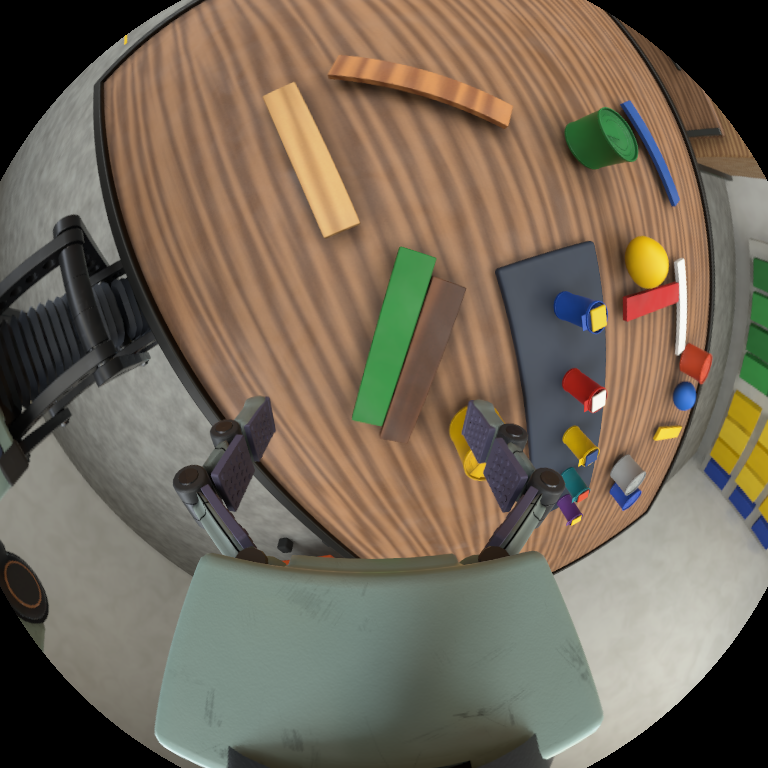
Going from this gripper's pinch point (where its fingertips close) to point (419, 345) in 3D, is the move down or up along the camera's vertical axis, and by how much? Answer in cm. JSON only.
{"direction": "up", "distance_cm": 4.9}

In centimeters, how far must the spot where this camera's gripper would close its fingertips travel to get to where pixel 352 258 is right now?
13.7

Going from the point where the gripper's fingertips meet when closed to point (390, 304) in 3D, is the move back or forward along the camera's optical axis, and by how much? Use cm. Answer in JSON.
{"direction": "forward", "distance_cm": 6.0}

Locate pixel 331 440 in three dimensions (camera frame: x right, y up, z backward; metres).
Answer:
(-0.058, -0.062, -0.280)

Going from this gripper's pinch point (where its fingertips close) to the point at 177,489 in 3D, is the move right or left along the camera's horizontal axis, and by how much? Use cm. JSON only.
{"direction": "left", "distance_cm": 6.4}

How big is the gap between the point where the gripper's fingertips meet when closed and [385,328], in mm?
93

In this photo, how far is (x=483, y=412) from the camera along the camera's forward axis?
4.88 inches

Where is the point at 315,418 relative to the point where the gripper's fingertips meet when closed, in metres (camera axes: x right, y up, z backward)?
(-0.064, -0.019, -0.127)

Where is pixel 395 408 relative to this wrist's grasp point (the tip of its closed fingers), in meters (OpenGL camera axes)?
(0.018, -0.006, -0.103)

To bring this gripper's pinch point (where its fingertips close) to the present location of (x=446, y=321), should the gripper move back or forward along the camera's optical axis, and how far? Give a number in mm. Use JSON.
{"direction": "forward", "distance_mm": 68}

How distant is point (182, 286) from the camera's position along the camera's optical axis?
19.3 centimetres

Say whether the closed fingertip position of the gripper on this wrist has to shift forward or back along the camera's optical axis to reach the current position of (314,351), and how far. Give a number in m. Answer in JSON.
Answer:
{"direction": "forward", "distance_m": 0.095}

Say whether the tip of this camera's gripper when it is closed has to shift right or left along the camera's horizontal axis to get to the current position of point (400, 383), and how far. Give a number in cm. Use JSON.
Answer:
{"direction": "right", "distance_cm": 2.2}

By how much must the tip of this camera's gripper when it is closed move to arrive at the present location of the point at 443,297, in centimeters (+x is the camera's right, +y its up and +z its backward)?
(5.5, 8.6, -5.9)

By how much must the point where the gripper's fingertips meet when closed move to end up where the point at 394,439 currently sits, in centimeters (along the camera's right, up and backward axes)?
(1.8, -3.8, -11.9)

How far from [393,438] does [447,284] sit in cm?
15.3

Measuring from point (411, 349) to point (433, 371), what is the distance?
0.029 m

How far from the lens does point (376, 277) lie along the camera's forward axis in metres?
0.208

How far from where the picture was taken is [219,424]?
0.101 meters

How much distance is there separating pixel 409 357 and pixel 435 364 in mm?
24
